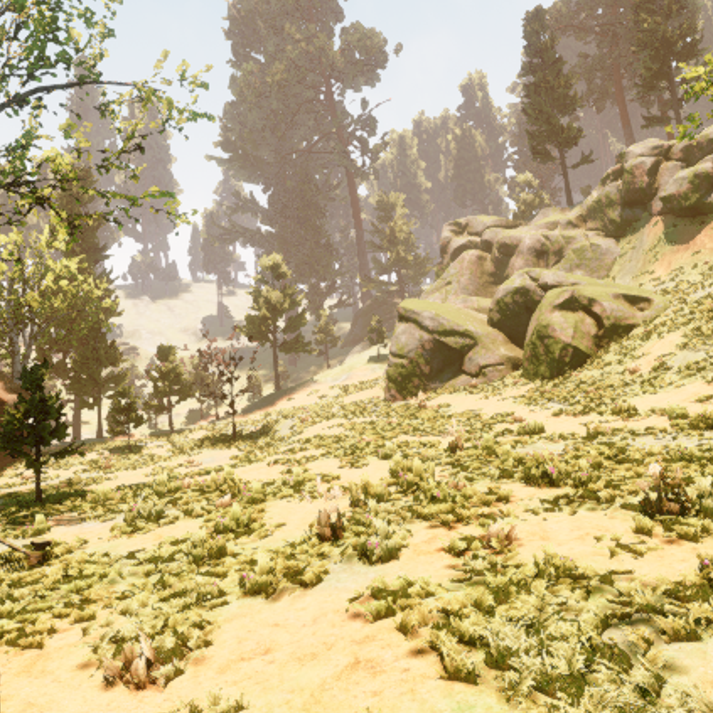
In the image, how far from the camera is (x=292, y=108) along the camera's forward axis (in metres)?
69.8

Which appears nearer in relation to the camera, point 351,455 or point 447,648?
point 447,648

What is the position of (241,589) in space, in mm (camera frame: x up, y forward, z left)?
(-2697, 6705, 1349)

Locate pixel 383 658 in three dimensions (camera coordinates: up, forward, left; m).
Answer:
(-2.48, 4.80, -0.23)

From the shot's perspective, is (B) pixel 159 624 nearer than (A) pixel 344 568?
Yes

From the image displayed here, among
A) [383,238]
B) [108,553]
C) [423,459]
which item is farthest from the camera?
[383,238]

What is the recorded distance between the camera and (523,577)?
5.70 m

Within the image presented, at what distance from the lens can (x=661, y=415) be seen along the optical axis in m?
12.5

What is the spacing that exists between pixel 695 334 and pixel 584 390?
392cm

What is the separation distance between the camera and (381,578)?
6220mm

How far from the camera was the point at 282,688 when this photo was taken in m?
4.64

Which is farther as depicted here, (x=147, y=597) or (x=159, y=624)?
(x=147, y=597)

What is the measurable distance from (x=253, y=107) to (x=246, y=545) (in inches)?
2852

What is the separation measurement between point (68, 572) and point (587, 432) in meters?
9.84

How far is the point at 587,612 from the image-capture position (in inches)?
189

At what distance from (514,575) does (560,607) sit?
58 cm

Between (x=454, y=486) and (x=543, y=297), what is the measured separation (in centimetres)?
1578

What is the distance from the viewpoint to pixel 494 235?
127 ft

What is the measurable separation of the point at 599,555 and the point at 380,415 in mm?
16976

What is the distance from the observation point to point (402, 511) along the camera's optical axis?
852 cm

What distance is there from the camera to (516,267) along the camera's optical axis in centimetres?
3472

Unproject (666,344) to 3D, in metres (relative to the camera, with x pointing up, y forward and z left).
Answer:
(0.49, 18.25, -10.49)

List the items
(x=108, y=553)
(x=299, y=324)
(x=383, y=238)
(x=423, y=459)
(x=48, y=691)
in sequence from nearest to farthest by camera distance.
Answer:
1. (x=48, y=691)
2. (x=108, y=553)
3. (x=423, y=459)
4. (x=299, y=324)
5. (x=383, y=238)
